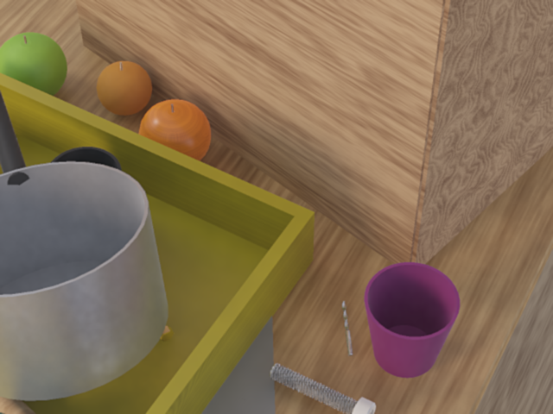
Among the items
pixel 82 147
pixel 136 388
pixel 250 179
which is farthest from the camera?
pixel 250 179

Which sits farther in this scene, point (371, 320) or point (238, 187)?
point (238, 187)

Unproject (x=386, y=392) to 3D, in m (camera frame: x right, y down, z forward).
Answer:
(0.101, 0.171, 1.120)

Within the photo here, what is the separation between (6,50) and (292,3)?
1.285ft

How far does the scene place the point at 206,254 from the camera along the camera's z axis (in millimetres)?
1220

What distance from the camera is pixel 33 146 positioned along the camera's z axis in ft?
4.324

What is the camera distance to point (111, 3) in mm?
1318

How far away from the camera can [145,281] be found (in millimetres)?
1037

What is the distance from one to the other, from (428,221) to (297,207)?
12.5cm

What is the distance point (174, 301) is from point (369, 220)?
207mm

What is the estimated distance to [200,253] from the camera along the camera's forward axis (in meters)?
1.222

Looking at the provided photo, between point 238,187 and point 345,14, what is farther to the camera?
point 238,187

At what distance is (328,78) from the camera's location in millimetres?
1108

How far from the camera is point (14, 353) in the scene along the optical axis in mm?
1001

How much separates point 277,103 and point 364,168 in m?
0.113

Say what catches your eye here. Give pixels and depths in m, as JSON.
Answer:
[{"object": "bolt", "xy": [320, 392], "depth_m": 1.097}, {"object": "cup", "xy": [409, 313], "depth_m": 1.152}]

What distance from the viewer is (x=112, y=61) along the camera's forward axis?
1.396m

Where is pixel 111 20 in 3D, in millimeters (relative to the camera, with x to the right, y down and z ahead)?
(-183, -206, 1341)
